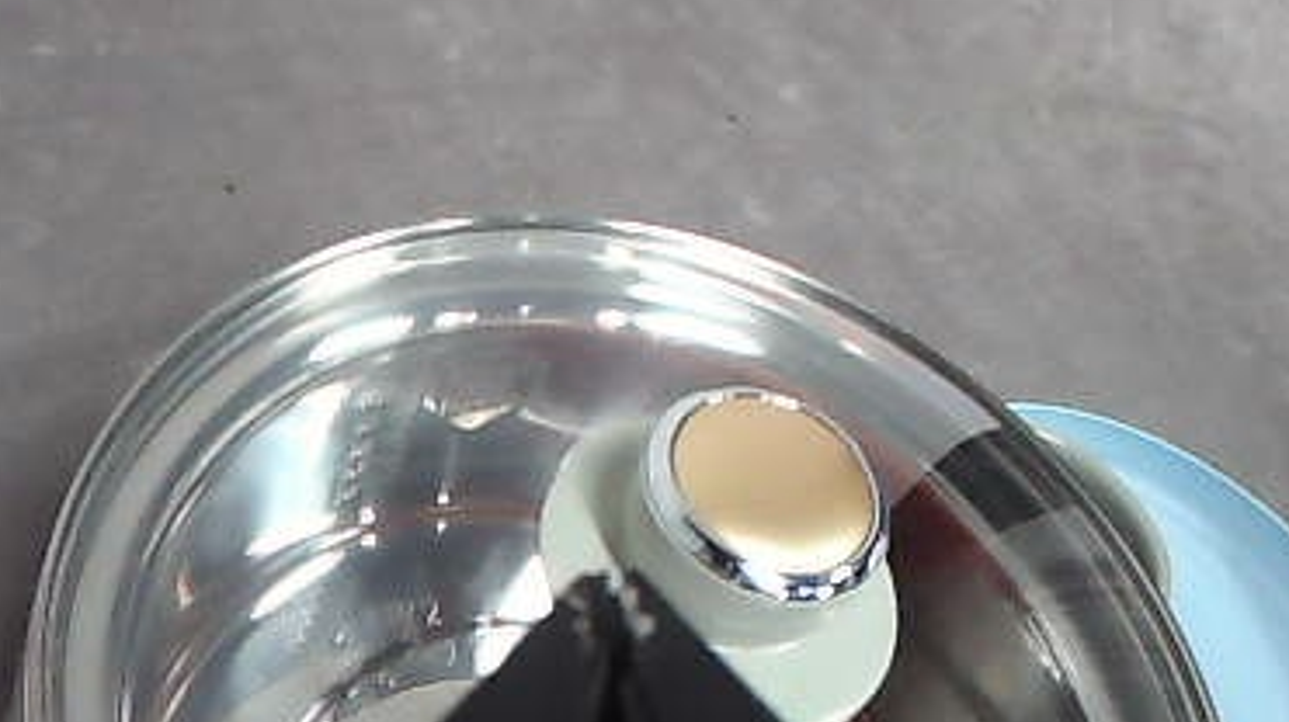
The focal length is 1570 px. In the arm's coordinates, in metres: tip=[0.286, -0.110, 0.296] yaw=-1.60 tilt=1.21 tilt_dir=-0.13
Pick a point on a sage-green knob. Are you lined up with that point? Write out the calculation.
Sage-green knob: pixel (766, 511)
Spot straight below the gripper: below the picture
Error right in the picture ~ 0.052 m
Error up in the picture ~ 0.097 m
Picture right, in the arm's axes = (cos(yaw), sin(yaw)) = (cos(-1.60), sin(-1.60)) = (-0.029, -1.000)
Picture up, in the arm's axes = (-sin(yaw), cos(yaw)) = (1.000, -0.029)
Move = error right * picture right + error up * picture up = 0.052 * (-0.029, -1.000) + 0.097 * (1.000, -0.029) = (0.095, -0.055) m
Goal = tip + move = (0.286, -0.110) + (0.095, -0.055) = (0.381, -0.165) m
Length of the move = sqrt(0.095**2 + (-0.055)**2) = 0.110 m
Lined up (within 0.02 m)? 0.110 >= 0.02, so no
